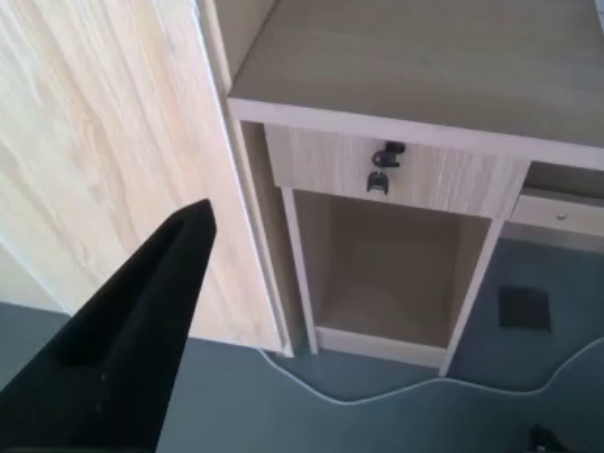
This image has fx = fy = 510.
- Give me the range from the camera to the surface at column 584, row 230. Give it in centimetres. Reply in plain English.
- Roughly 58.9 cm from the viewpoint.
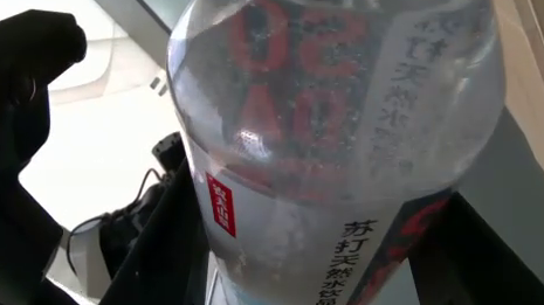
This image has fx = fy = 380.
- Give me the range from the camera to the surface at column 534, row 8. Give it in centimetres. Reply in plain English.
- Roughly 61.7 cm from the viewpoint.
